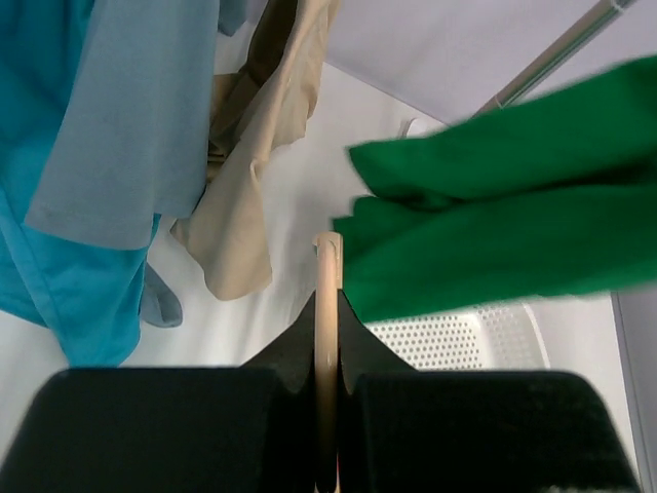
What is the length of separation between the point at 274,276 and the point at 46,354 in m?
0.26

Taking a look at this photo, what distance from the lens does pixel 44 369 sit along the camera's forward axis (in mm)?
395

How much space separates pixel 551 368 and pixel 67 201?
741 millimetres

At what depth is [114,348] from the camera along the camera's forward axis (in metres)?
0.40

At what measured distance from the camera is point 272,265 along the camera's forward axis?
53.2 cm

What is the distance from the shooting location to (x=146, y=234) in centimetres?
28.6

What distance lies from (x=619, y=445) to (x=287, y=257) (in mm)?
521

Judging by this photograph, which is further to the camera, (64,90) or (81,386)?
(64,90)

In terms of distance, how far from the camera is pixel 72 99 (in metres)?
0.21

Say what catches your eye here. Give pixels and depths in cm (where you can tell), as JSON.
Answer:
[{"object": "basket", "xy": [462, 344], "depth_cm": 61.7}, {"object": "green shirt", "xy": [513, 205]}]

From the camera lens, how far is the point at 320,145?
0.64m

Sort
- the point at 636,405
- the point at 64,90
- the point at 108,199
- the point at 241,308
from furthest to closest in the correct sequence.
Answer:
1. the point at 636,405
2. the point at 241,308
3. the point at 64,90
4. the point at 108,199

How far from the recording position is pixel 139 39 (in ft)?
0.61

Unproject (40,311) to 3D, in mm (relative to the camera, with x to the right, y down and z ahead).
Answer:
(-273, 58, 371)

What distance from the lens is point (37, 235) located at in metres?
0.37

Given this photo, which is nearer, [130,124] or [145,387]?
[145,387]

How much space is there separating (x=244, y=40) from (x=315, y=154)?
225 millimetres

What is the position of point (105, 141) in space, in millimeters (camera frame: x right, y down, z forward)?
(-127, -61, 222)
